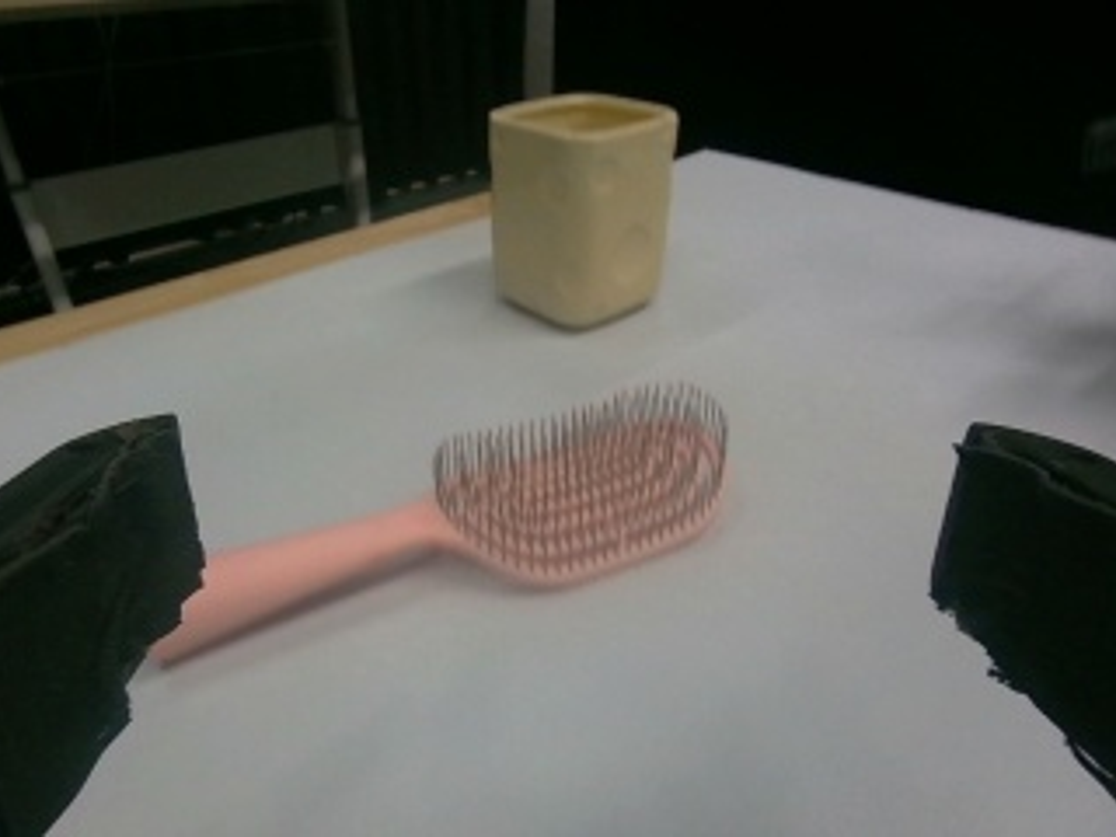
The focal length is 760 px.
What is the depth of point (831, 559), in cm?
28.0
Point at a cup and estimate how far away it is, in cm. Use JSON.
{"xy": [580, 144], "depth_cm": 37.1}
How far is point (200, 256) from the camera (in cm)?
207.3
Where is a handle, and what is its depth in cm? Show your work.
Location: (263, 577)
Edges: (281, 541), (305, 599)
Size in the image = √((305 − 281)² + (599 − 541)²) = 63 px
Physical size ≈ 2.1 cm
Depth = focal length × physical size / size in the image = 760 × 2.1 / 63 = 25.3 cm
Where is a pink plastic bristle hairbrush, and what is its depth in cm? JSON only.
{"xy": [577, 493], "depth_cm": 29.6}
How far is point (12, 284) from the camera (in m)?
1.73
